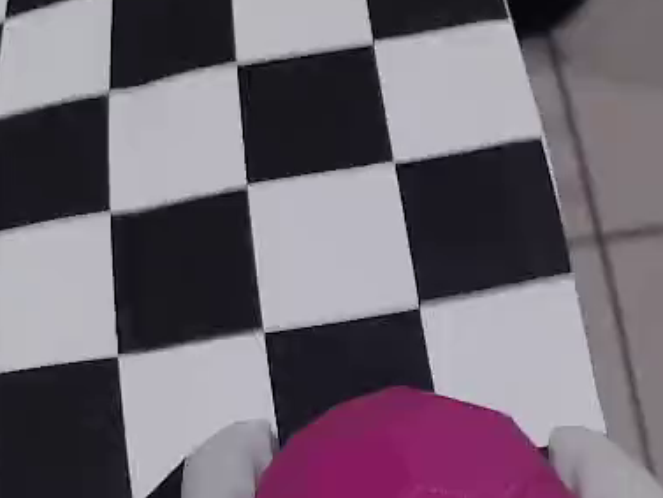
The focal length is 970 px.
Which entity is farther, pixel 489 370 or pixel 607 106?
pixel 607 106

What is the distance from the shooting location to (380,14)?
14.1 cm

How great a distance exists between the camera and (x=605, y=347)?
0.528 metres

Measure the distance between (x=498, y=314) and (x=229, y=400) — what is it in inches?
1.41

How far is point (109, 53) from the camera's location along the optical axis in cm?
14.3

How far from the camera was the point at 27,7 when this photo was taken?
149 millimetres

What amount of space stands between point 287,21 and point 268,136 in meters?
0.020

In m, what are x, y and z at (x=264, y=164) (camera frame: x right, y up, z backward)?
(-0.009, 0.012, -0.133)

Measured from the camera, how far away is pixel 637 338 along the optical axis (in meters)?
0.534

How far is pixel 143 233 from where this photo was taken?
130mm

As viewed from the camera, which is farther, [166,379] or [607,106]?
[607,106]

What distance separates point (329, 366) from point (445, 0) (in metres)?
0.059

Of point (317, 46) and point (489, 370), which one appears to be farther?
point (317, 46)

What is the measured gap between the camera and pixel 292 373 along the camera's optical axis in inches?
4.75

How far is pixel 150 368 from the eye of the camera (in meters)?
0.123

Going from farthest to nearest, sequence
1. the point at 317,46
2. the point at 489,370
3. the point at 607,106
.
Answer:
the point at 607,106 > the point at 317,46 > the point at 489,370

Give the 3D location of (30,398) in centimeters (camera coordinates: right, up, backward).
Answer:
(-4.1, -2.0, -12.2)

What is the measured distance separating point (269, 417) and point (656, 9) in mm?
588

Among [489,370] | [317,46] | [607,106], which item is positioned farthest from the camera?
[607,106]

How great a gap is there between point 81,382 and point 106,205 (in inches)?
1.01

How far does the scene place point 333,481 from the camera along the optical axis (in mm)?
87

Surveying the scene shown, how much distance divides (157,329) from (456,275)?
4.0 centimetres

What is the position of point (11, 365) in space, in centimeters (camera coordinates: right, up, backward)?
(-4.5, -1.5, -12.5)
